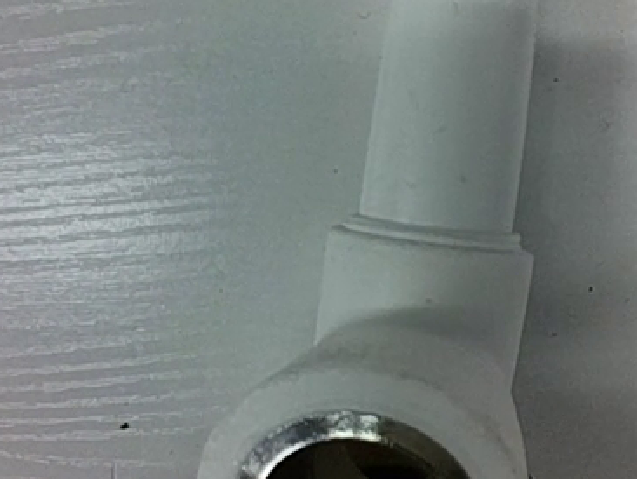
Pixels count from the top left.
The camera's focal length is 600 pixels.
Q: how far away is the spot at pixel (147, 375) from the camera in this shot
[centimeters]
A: 11.2 centimetres.
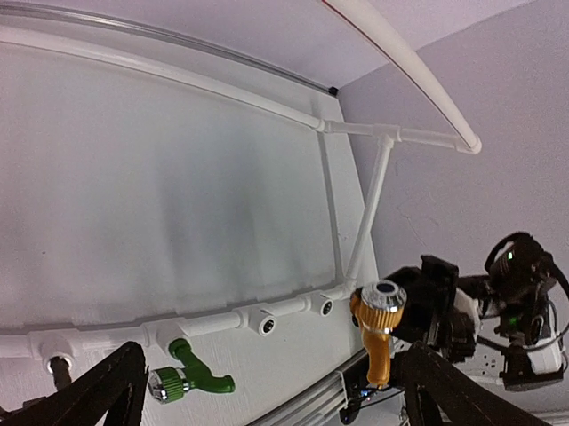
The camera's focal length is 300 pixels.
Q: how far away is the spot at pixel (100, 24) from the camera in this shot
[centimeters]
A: 39.1 centimetres.
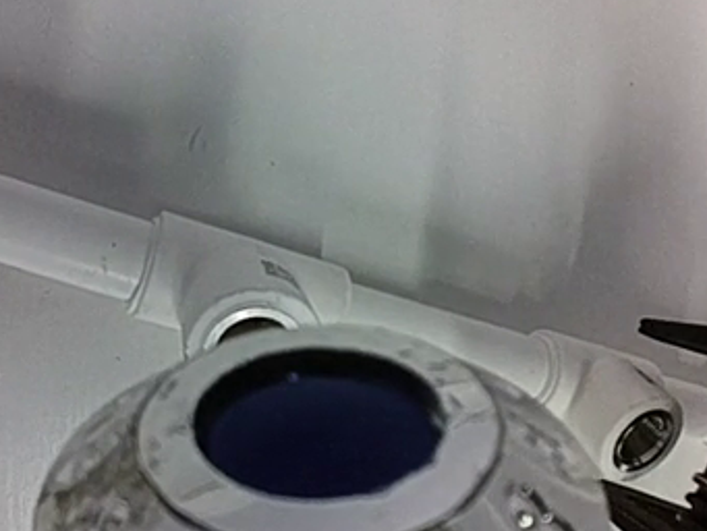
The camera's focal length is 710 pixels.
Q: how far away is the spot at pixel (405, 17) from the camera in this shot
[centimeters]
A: 26.0 centimetres.
